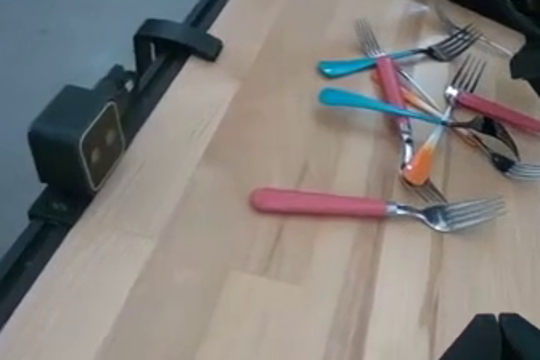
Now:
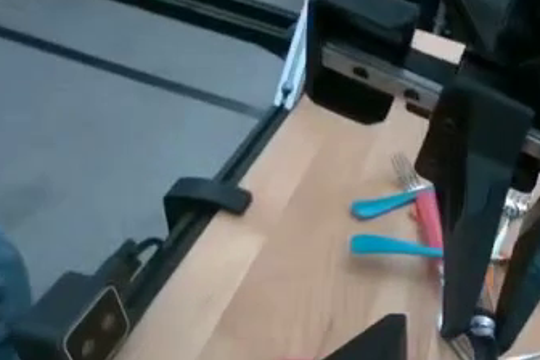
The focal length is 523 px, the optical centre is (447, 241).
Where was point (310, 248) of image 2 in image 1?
[282, 97]
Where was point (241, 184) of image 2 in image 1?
[210, 31]
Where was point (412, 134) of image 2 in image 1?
[374, 2]
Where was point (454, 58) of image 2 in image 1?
out of view
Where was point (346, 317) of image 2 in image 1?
[319, 159]
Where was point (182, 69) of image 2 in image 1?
out of view
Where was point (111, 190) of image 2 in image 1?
[11, 55]
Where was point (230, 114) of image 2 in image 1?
out of view
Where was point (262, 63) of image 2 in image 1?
out of view
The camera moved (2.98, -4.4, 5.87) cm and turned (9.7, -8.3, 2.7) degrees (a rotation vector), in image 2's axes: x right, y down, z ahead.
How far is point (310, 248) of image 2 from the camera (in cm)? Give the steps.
Same point in image 1: (282, 97)
Lens distortion: small
Corrected for the turn = (282, 97) rotated by (-9.7, 8.3, -2.7) degrees = (362, 198)
Shift in x = 362 - 310 = 52 px
Pixels from centre = 362 - 447 = -85 px
Depth = (focal length * move right - pixels from centre * move ahead) / shift = (523 * 2.98 - (-85) * 5.87) / 52 = (1558.54 - (-498.95)) / 52 = 2057.49 / 52 = 39.6 cm
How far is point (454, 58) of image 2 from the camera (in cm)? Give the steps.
Same point in image 1: out of view, so can't triangulate
Depth by eye ~ 64.0 cm
